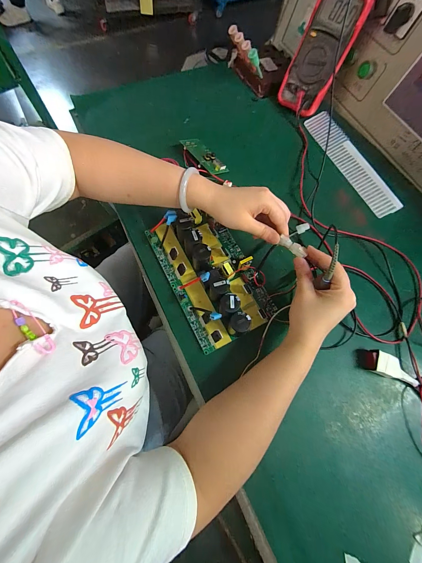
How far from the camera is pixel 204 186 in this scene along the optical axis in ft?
1.095

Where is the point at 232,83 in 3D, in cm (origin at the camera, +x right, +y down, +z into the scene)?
(5.2, -49.2, 59.3)

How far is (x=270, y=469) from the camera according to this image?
0.320 meters

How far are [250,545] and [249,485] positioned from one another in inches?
5.85

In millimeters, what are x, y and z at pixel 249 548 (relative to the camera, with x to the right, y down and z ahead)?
(60, 410, 367)

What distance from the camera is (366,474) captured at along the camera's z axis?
0.324 metres

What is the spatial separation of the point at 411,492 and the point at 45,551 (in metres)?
0.423

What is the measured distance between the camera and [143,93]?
56.8 cm

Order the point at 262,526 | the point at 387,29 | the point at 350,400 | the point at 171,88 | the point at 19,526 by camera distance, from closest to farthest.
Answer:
the point at 19,526
the point at 262,526
the point at 350,400
the point at 387,29
the point at 171,88

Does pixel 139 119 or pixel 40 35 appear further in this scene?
pixel 40 35

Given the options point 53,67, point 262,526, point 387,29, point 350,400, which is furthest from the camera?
point 53,67

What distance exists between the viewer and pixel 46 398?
0.197 m

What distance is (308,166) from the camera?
0.493 meters

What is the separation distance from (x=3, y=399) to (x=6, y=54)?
1012 millimetres

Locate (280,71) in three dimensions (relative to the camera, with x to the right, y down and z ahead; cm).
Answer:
(17.0, -51.1, 58.2)

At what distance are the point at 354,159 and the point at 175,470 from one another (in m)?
0.625

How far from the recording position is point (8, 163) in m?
0.253

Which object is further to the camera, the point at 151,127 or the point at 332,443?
the point at 151,127

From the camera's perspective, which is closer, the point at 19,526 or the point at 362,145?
the point at 19,526

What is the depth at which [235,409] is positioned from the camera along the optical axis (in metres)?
0.300

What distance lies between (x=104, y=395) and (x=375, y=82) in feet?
2.321

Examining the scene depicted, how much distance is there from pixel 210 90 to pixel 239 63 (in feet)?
0.380

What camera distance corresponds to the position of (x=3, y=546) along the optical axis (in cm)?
13.9
